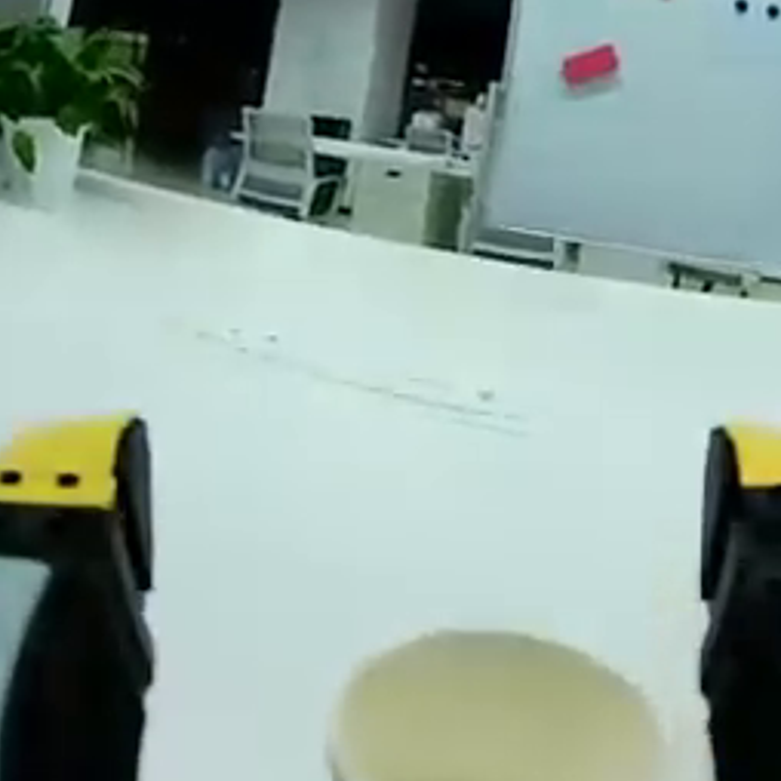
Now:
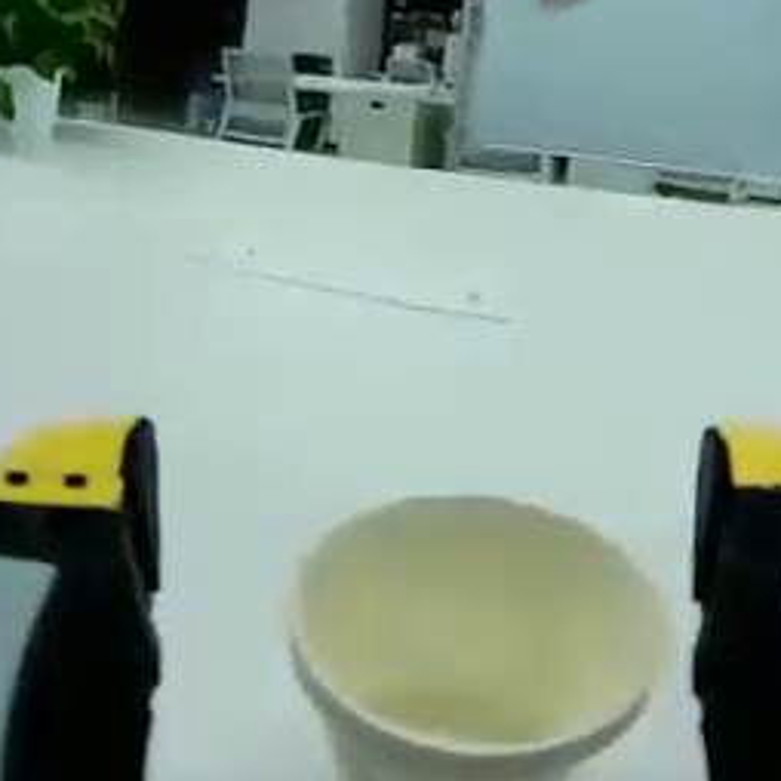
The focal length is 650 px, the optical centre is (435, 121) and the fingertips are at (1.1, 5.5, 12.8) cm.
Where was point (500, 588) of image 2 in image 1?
[509, 717]
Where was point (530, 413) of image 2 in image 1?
[535, 519]
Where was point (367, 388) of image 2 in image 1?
[376, 487]
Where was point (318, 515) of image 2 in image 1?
[333, 613]
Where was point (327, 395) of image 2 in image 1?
[336, 491]
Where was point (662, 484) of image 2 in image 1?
[665, 591]
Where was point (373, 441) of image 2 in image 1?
[383, 542]
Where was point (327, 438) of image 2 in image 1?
[337, 536]
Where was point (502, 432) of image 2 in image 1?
[508, 537]
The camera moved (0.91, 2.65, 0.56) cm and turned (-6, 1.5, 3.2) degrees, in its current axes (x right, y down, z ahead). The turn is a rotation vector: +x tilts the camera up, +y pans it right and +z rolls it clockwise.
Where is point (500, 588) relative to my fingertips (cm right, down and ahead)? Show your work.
Same point in image 1: (509, 717)
Lens distortion: too large to triangulate
Estimated depth: about 11.1 cm
Right of the camera: about 1.4 cm
Down from the camera: about 9.9 cm
Offset = (right, down, depth) - fingertips = (1.4, 9.9, 11.1) - (1.1, 5.5, 12.8) = (0.3, 4.4, -1.7) cm
Between the fingers? no
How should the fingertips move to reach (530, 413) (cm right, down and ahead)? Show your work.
Same point in image 1: (535, 519)
Lens distortion: too large to triangulate
Estimated depth: about 34.9 cm
Right of the camera: about 5.6 cm
Down from the camera: about 17.1 cm
Offset = (right, down, depth) - fingertips = (5.6, 17.1, 34.9) - (1.1, 5.5, 12.8) = (4.5, 11.6, 22.1) cm
Between the fingers? no
